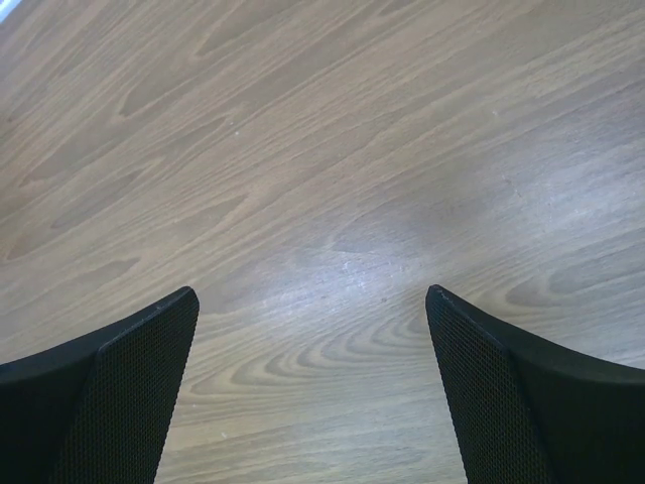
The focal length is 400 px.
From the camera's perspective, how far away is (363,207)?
27.3 cm

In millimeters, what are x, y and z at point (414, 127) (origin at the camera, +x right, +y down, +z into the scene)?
(59, -77, 260)

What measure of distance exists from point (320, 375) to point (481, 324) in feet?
0.642

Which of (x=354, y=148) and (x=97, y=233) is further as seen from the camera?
(x=97, y=233)

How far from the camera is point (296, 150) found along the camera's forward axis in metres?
0.299

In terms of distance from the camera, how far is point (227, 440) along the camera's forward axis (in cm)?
31.3

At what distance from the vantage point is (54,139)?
17.48 inches

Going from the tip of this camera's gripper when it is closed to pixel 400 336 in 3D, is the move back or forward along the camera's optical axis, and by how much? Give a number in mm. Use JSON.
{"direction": "forward", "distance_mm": 107}

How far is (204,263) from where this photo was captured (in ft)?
1.096

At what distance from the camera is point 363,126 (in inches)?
10.87

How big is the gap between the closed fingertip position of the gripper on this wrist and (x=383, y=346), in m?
0.129

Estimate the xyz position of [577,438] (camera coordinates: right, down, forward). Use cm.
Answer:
(3.9, 3.0, 6.1)

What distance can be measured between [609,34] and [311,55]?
0.616 feet

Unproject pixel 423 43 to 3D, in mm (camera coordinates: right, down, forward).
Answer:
(65, -133, 260)

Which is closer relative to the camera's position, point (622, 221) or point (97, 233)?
point (622, 221)

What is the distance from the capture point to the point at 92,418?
0.083 metres

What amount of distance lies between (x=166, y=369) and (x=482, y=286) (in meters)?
0.183

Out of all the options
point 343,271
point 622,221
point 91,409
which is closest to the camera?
point 91,409

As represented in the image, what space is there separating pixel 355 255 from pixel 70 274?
1.072 ft

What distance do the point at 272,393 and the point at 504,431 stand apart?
0.236 metres

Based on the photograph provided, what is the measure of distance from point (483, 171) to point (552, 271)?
7.0 centimetres

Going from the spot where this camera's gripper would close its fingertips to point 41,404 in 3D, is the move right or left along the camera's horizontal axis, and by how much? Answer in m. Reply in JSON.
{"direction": "left", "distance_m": 0.044}

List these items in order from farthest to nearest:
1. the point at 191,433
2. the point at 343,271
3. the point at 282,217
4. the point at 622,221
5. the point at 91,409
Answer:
the point at 191,433 → the point at 282,217 → the point at 343,271 → the point at 622,221 → the point at 91,409

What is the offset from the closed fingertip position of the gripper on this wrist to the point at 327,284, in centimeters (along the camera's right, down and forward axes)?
(0.7, 0.9, 13.3)

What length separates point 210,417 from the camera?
322 mm

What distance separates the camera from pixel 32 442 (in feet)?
0.220

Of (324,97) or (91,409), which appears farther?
(324,97)
